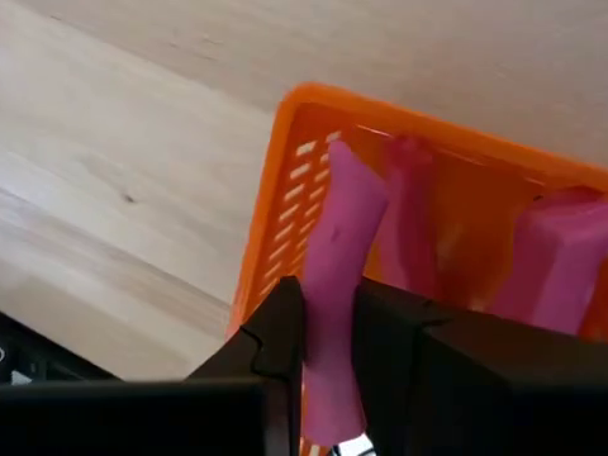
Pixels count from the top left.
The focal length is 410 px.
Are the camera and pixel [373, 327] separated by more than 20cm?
no
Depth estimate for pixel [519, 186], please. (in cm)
It's roughly 14.4cm from the lens.
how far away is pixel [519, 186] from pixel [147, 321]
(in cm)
They're about 18.5cm apart.
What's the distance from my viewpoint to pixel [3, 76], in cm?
The depth is 18.0cm.
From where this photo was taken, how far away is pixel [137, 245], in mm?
Depth: 198mm.
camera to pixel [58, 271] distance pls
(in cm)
Close to 22.1cm.
